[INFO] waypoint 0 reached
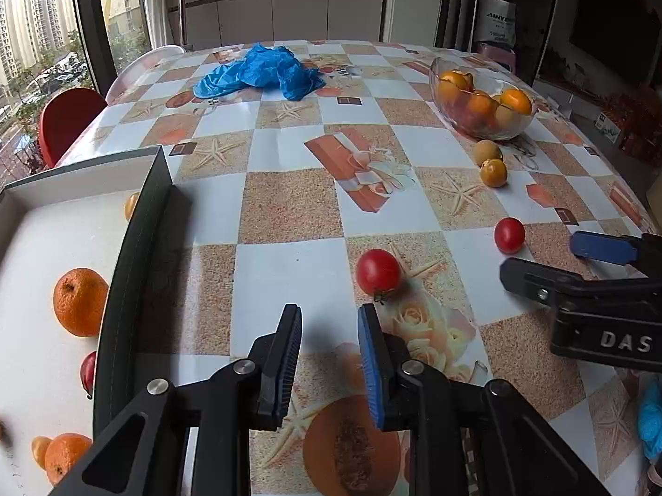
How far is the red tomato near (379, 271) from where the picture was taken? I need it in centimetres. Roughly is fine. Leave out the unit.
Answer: 13
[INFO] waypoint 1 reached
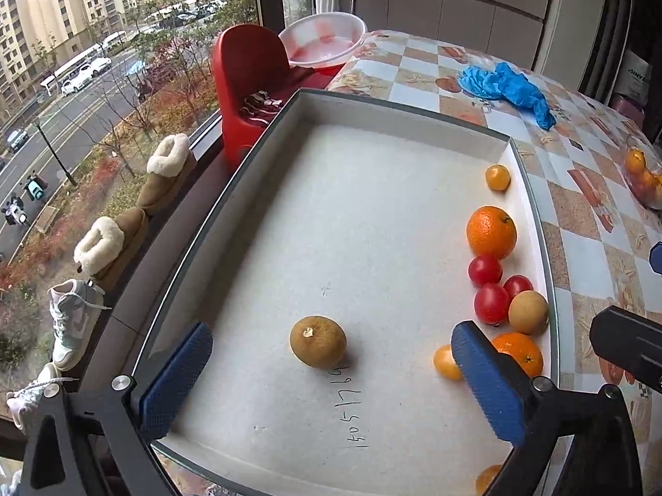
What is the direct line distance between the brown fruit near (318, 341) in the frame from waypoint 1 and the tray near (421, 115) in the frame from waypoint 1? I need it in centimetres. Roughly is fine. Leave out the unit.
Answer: 21
